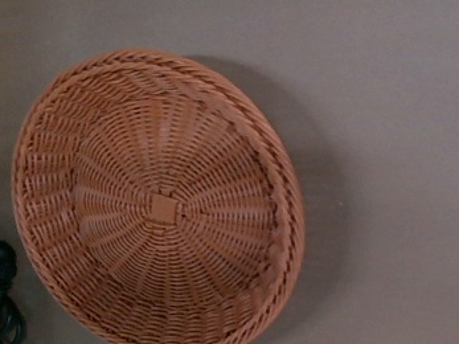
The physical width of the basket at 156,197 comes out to 28.8 cm.
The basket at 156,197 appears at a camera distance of 50.8 cm.
